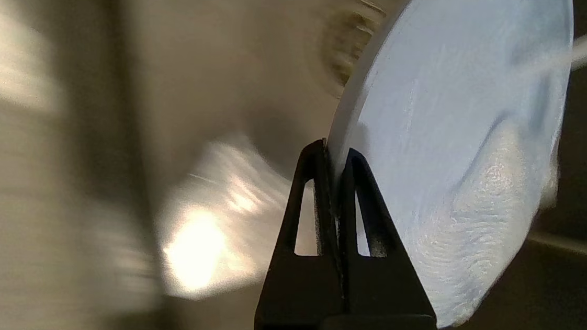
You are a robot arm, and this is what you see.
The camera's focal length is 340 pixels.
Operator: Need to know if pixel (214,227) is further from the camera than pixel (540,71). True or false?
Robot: true
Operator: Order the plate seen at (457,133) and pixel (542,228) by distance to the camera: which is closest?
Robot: The plate seen at (457,133) is closer to the camera.
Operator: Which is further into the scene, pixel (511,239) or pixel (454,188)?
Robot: Pixel (511,239) is farther.
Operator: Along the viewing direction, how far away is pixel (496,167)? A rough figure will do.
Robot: 18 cm from the camera.
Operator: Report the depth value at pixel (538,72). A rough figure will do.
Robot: 17 cm or so.
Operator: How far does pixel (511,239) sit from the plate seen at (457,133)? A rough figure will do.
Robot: Close to 9 cm.
